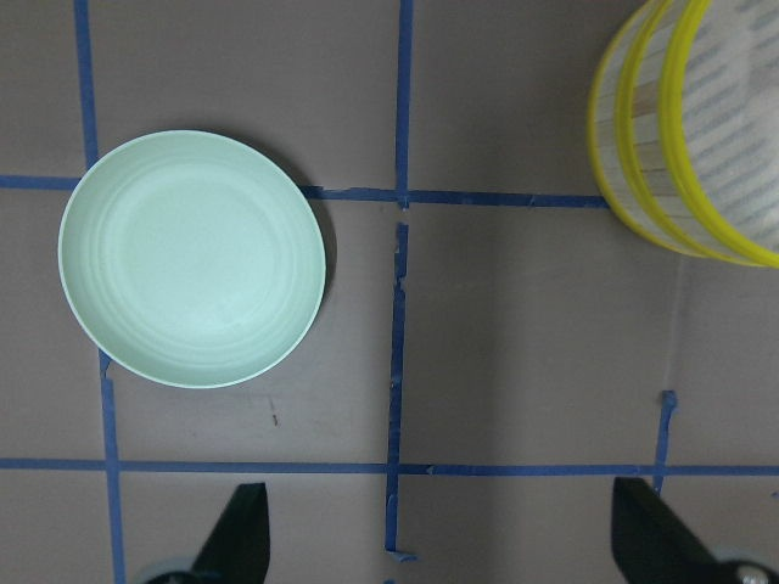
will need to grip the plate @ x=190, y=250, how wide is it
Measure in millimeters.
196 mm
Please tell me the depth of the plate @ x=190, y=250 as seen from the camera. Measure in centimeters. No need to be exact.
45 cm
